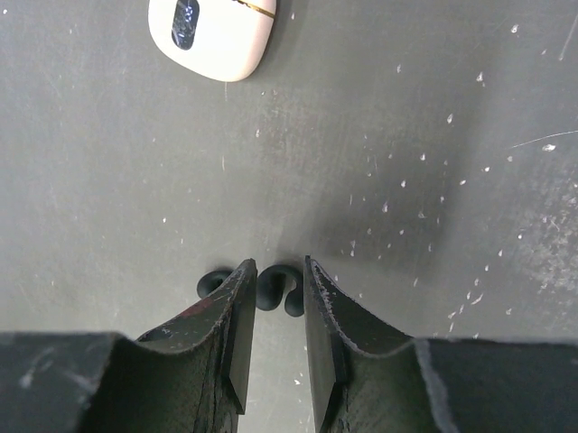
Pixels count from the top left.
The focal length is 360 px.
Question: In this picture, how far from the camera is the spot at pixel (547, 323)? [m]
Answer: It's about 0.122 meters away.

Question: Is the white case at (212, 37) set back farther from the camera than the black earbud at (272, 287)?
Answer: No.

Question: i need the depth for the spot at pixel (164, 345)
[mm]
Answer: 65 millimeters.

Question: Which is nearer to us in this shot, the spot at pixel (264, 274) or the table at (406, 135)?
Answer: The table at (406, 135) is closer to the camera.

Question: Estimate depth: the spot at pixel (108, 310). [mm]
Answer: It's roughly 243 millimeters from the lens.

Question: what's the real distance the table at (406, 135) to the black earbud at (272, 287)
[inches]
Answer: Somewhere around 3.4 inches.

